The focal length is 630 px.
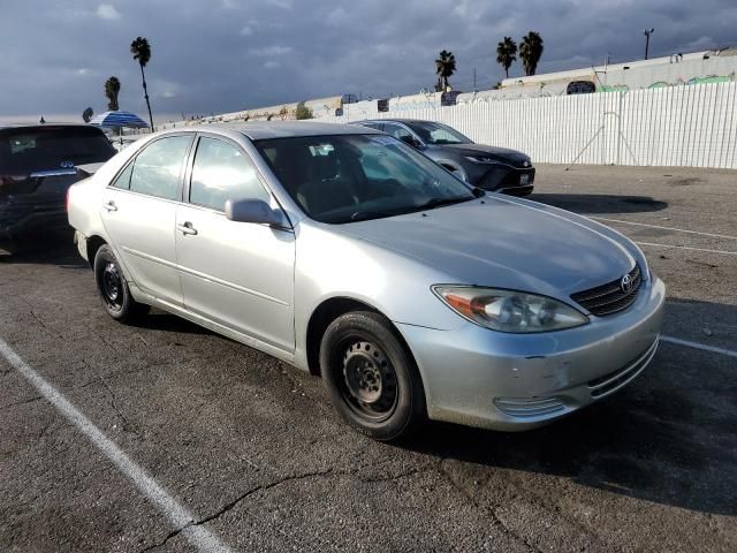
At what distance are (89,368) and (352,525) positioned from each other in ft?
8.88

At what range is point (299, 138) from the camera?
13.7 feet

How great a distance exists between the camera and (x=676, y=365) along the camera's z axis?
4059 mm

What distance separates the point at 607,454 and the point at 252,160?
2.60 metres

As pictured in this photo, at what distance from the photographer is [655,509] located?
2.69 m

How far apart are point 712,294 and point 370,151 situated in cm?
333

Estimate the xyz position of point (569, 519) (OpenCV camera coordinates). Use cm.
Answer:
(85, 103, 266)

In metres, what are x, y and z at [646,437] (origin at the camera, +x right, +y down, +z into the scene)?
(1.44, 0.83, 3.23)

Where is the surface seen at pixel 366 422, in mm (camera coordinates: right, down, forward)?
(-9, 769, 3301)

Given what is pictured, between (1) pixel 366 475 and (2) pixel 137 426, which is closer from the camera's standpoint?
(1) pixel 366 475

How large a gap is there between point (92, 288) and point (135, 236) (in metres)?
2.38

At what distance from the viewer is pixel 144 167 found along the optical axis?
4895 millimetres

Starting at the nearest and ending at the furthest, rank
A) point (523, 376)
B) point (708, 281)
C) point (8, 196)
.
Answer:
point (523, 376) → point (708, 281) → point (8, 196)

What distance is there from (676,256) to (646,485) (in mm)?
4733

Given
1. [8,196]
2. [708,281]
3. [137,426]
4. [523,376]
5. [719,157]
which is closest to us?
[523,376]

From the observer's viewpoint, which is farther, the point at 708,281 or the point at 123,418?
the point at 708,281

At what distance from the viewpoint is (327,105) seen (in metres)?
44.9

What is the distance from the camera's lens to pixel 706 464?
2.98 meters

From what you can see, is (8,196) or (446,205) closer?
(446,205)

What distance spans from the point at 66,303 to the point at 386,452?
4340 mm

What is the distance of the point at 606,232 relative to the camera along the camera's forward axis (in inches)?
154

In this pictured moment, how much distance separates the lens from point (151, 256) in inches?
182

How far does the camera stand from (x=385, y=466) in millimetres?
3115
